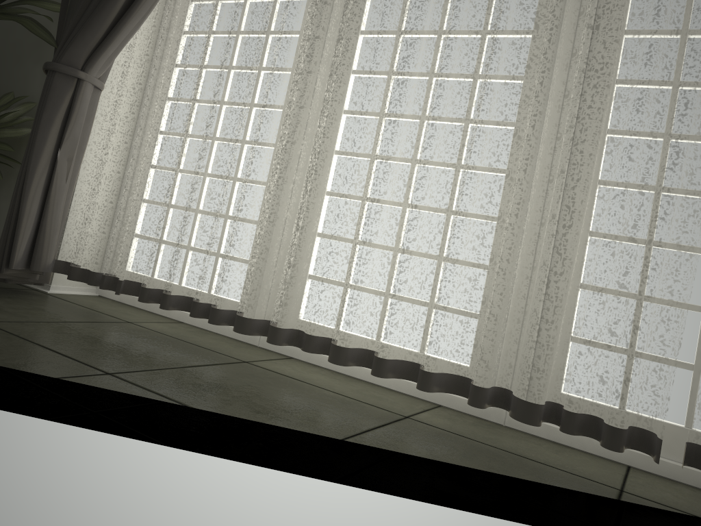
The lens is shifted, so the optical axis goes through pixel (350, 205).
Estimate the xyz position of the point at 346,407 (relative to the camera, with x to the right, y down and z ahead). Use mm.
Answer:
(-11, 584, 1748)

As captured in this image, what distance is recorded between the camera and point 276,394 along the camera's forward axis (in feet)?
5.67

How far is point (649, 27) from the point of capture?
1632 mm

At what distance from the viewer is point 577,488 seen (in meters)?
1.44

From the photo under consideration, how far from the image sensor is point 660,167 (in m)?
1.55

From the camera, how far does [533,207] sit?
175cm

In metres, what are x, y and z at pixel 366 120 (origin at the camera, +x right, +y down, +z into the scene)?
(0.05, -0.28, 2.02)

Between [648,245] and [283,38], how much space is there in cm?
140

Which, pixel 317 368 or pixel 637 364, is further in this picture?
pixel 317 368

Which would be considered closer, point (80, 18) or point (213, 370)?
point (213, 370)

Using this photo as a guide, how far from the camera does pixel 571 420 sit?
1.56 metres

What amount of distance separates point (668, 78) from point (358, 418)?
1249mm

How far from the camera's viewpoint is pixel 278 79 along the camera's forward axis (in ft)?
7.20

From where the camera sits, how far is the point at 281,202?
82.2 inches

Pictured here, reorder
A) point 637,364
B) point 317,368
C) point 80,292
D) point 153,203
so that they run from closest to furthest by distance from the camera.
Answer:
point 637,364, point 317,368, point 153,203, point 80,292

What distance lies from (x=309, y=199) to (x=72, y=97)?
1172 mm

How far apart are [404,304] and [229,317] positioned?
70cm

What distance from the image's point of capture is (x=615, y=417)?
1478mm

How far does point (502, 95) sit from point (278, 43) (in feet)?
2.79

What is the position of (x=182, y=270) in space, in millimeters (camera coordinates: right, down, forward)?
(-631, 241, 2269)

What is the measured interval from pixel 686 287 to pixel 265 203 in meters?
1.30

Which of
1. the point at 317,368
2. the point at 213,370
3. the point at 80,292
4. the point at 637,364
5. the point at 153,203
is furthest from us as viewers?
the point at 80,292

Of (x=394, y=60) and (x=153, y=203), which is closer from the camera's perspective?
(x=394, y=60)
